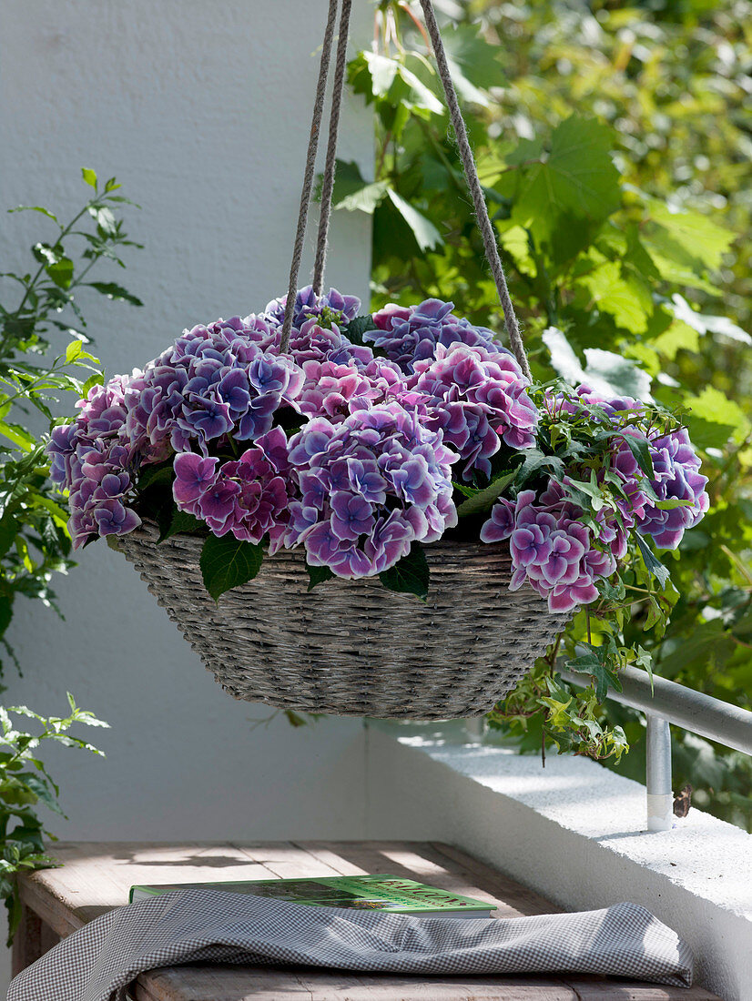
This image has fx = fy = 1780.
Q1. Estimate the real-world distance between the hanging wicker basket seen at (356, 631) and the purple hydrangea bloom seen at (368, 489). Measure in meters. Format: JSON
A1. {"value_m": 0.166}

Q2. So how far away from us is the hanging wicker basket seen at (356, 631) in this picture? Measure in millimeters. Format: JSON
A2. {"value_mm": 1594}

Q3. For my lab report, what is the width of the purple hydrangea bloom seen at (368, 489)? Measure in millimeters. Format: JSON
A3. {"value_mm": 144}

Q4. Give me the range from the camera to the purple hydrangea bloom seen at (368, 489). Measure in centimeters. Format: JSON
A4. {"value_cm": 148.6}

